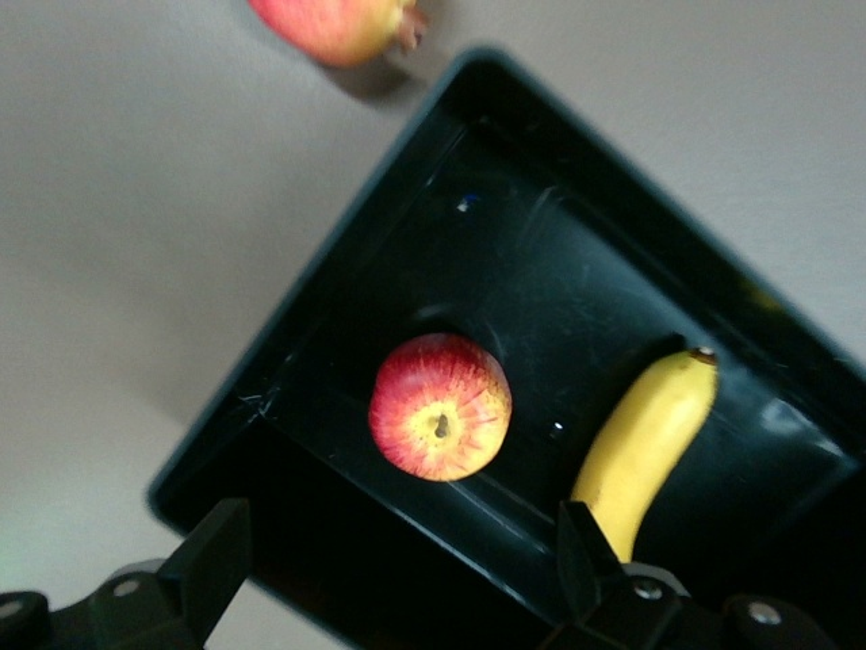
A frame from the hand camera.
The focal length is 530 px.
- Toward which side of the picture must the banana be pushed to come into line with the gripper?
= left
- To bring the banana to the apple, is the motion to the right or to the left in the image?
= left
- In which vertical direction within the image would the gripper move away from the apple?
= down
